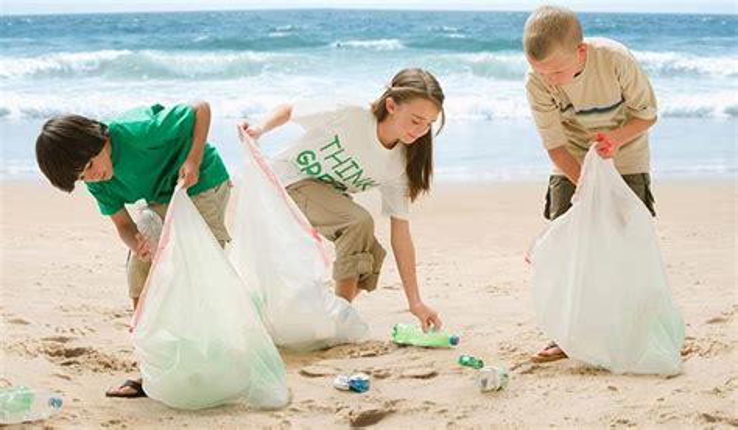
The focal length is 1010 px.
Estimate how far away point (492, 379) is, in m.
2.986
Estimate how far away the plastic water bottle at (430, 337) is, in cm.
352.0
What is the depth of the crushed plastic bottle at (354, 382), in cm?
302.0
